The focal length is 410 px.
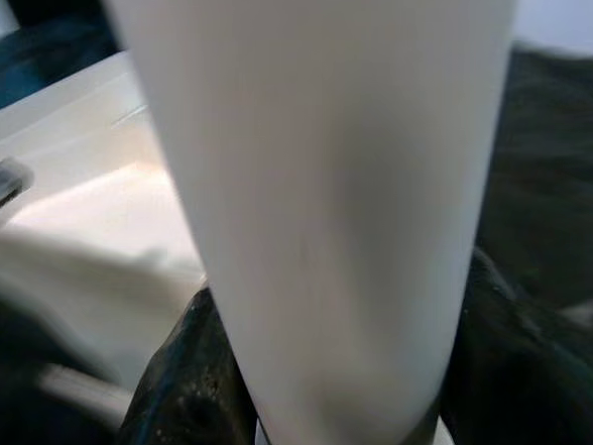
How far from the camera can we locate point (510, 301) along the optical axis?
5.9 cm

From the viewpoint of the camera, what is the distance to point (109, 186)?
331 millimetres

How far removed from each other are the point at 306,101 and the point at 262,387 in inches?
1.69

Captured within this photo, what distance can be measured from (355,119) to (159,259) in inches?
9.80

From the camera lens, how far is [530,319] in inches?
2.27

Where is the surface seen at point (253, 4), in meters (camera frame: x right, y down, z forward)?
(-0.005, -0.025, 0.047)

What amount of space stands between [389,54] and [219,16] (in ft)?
0.070

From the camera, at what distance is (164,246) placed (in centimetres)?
28.7

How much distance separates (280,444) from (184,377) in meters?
0.021

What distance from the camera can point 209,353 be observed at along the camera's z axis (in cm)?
6.2

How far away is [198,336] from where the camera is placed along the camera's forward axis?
0.064m

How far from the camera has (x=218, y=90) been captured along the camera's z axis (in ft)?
0.172

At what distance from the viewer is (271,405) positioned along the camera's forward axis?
64 mm

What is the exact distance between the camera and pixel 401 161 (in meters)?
0.056

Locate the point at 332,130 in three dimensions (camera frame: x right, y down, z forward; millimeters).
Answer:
(5, -12, 53)

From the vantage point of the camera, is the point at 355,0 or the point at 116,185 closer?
the point at 355,0

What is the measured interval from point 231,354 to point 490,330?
3.9 centimetres

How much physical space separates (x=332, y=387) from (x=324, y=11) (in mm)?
49

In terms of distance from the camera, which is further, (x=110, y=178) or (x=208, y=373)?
(x=110, y=178)

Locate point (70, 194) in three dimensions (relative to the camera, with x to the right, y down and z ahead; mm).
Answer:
(-180, -22, 321)
